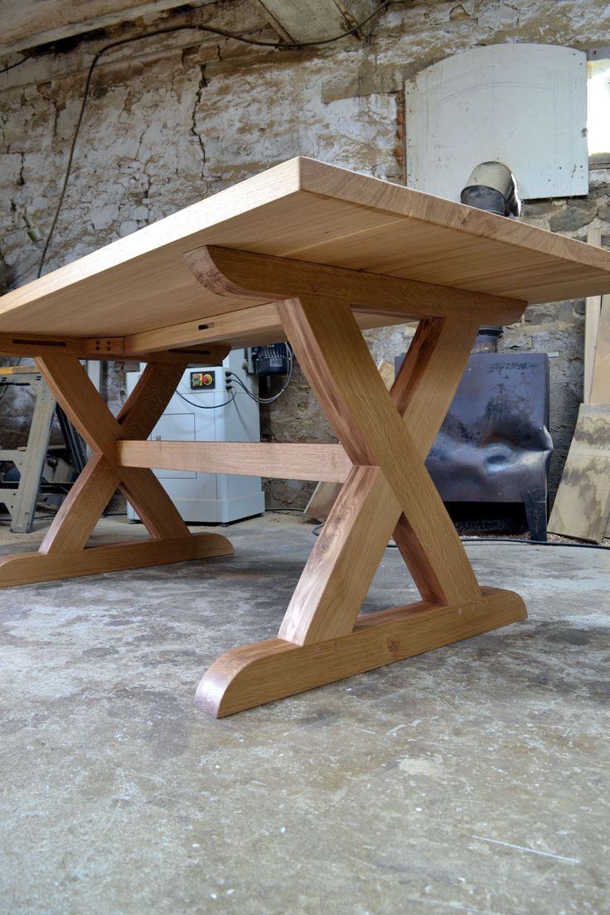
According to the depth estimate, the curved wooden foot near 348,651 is 2.05 m from the camera.
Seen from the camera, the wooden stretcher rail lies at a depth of 2.43 m.
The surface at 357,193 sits 1.73 m from the camera.
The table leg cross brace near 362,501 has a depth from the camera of 2.06 m.
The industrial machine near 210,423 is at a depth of 3.94 m.
